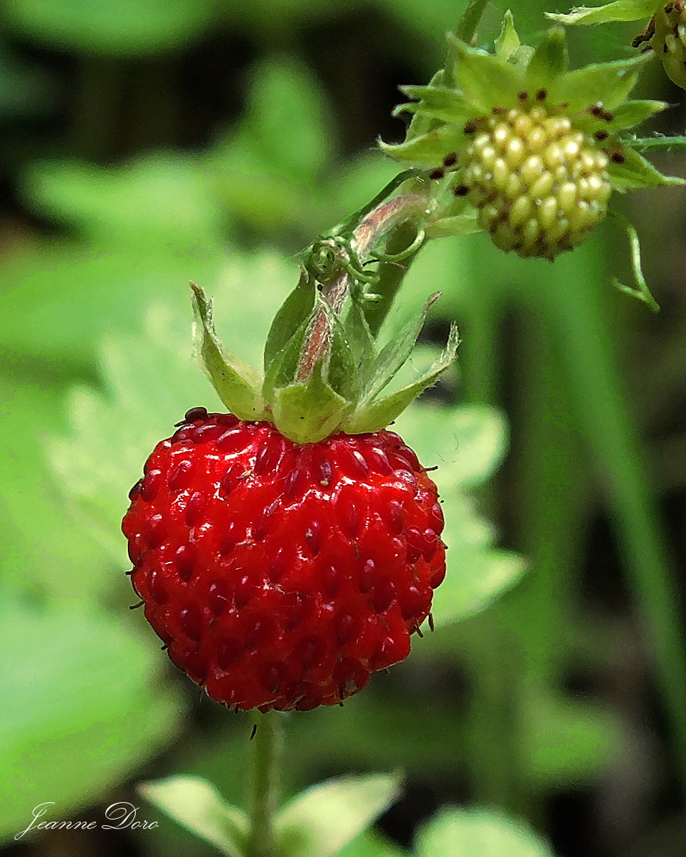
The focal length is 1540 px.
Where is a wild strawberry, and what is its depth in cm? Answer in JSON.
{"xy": [294, 505], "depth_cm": 5.6}
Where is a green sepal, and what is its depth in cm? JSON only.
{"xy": [225, 365], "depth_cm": 5.7}
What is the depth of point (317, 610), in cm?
5.5
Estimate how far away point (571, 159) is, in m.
0.05
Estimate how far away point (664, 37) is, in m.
0.05
